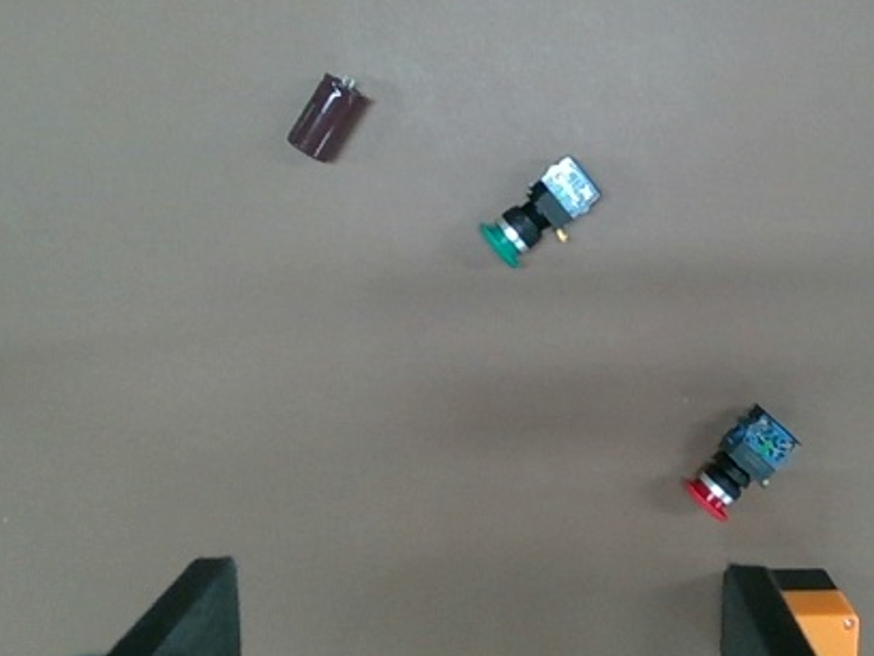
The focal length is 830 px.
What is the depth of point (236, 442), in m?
0.590
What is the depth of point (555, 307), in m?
0.574
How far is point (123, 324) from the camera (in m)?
0.577
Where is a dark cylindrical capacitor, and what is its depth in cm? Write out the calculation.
Pixel: (335, 106)
Endpoints: (308, 152), (352, 79)
Size in pixels = √((352 - 308)² + (152 - 79)²) = 85 px
Actual size ≈ 5.5 cm
Distance = focal length · actual size / size in pixels = 830 · 5.5 / 85 = 53.7 cm
